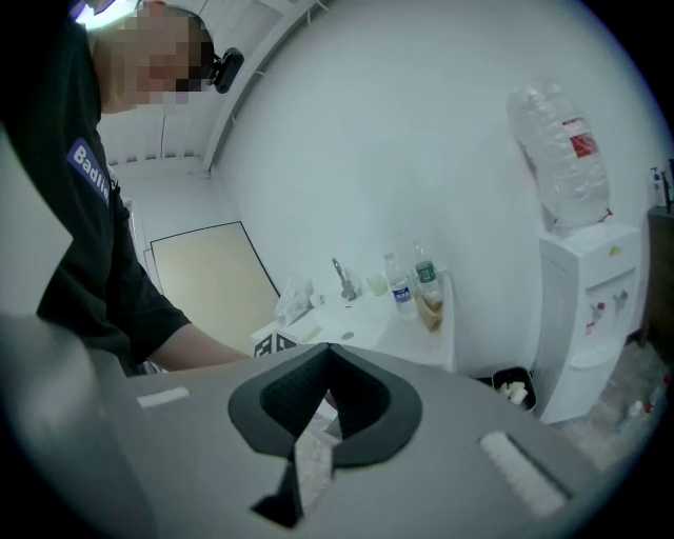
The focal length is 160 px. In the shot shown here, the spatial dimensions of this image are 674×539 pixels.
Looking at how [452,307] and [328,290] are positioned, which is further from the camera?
[328,290]

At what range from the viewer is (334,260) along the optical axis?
79.9 cm

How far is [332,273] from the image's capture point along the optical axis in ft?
3.319

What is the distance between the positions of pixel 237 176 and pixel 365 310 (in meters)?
1.727

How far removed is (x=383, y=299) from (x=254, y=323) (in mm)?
1114

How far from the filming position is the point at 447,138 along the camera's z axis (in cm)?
44.5

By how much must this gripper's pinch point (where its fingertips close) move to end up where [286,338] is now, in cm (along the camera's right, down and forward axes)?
(-8.1, 7.9, 16.1)

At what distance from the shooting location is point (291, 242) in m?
1.156

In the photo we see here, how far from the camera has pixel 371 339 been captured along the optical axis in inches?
26.68

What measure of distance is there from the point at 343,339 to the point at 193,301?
3.887 feet

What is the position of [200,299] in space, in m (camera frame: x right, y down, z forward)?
(-1.077, 0.270, 1.033)

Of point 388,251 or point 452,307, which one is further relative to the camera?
point 388,251

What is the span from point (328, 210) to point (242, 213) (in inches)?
43.52

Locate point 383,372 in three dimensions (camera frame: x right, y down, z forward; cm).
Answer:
(2.3, 5.1, 6.6)

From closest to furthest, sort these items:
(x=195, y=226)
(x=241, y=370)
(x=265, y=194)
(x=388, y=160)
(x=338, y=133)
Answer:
(x=241, y=370)
(x=388, y=160)
(x=338, y=133)
(x=265, y=194)
(x=195, y=226)

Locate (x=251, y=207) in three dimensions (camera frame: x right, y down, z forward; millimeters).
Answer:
(-792, -546, 1345)

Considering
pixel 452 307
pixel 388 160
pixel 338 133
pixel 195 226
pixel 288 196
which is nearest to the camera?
pixel 452 307

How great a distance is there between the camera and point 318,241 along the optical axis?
3.273ft

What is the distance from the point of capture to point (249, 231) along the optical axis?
1.482m

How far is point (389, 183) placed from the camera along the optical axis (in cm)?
64.9

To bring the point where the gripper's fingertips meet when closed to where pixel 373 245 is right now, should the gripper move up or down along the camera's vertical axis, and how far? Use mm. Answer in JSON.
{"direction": "up", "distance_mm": 155}

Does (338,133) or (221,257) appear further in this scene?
(221,257)

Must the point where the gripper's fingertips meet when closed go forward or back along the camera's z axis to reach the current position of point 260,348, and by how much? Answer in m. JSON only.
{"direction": "forward", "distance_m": 0.142}

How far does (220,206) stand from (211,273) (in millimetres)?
940

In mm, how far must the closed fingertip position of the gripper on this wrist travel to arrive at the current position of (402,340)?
386

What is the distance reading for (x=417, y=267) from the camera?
1.862 ft

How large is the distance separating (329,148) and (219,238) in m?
1.283
